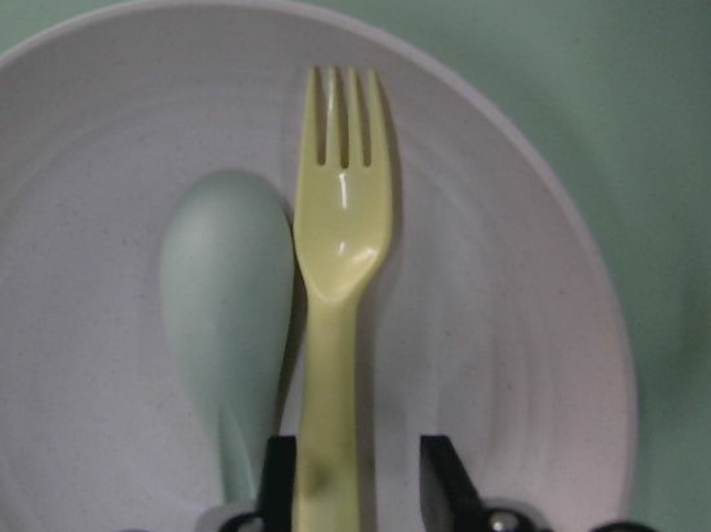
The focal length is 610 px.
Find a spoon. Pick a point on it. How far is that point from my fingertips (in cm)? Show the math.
Where the fingertips would meet: at (357, 474), depth ≈ 16.0 cm
Spoon: at (226, 253), depth ≈ 15.1 cm
Ahead = object depth − fingertip depth = 15.1 − 16.0 = -0.9 cm
Right of the fingertips ≈ -3.3 cm
Down from the fingertips ≈ -5.8 cm
Straight-line distance = √(ahead² + right² + down²) = √((-0.9)² + (-3.3)² + (-5.8)²) = 6.7 cm
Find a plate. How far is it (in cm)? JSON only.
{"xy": [45, 435], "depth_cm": 17.8}
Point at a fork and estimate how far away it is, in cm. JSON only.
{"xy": [343, 197], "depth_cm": 15.3}
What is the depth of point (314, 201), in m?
0.15
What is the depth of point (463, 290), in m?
0.15
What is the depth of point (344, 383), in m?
0.16
